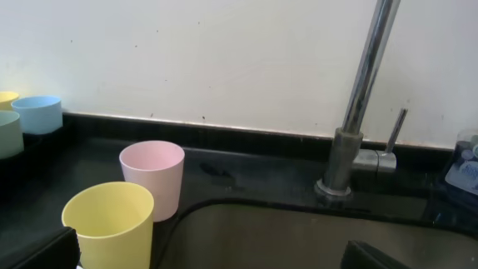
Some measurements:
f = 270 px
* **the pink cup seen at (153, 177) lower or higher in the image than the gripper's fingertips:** Higher.
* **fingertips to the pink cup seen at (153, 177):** 216 millimeters.
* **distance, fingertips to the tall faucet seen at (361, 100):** 338 millimeters.
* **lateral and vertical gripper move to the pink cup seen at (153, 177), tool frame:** Left: 67 millimeters, down: 92 millimeters.
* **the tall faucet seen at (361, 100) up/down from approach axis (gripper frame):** Down: 31 millimeters.
